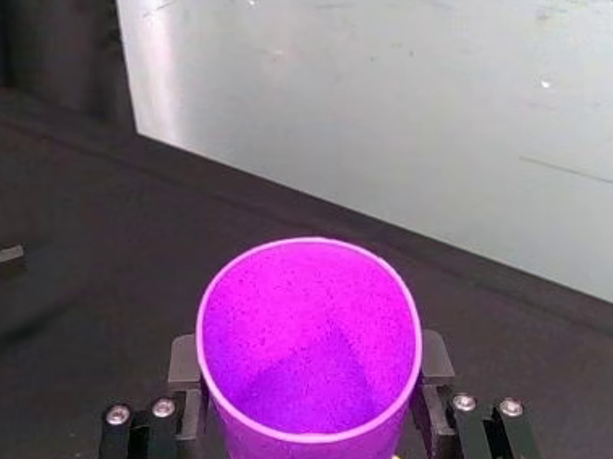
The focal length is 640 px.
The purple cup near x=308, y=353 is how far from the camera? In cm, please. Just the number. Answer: 20.9
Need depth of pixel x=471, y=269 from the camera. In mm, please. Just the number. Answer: 490
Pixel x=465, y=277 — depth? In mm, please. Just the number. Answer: 484
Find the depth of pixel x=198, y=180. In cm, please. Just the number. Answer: 60.4
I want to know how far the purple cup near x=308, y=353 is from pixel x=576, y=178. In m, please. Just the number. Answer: 0.583
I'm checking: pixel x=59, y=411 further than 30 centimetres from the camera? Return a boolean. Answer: True
